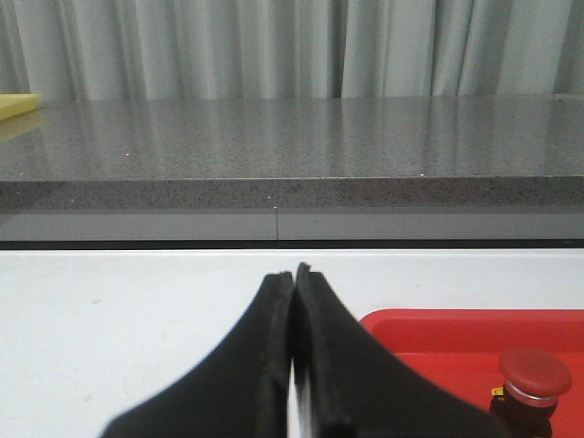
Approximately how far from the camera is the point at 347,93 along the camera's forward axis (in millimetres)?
1099

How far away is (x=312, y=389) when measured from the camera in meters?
0.076

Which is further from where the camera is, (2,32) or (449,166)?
(2,32)

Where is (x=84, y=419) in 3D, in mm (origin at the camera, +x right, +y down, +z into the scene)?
(-156, 165, 337)

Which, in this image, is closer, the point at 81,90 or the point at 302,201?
the point at 302,201

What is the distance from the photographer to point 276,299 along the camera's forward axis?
0.331 feet

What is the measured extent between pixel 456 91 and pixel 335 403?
113.8 centimetres

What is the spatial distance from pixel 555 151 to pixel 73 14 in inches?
41.89

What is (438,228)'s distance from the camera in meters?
0.565

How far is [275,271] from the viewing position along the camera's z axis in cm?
52.6

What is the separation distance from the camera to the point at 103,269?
543 millimetres

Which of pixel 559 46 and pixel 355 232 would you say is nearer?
pixel 355 232

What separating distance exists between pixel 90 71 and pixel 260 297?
1.172m

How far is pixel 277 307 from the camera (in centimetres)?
9.7

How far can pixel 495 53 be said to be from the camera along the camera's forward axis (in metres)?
1.089

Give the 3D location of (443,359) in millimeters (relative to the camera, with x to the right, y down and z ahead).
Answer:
(128, 137, 382)

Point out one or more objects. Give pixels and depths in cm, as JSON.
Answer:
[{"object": "red tray", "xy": [456, 333], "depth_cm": 38.5}]

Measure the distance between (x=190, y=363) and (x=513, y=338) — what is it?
27.6cm
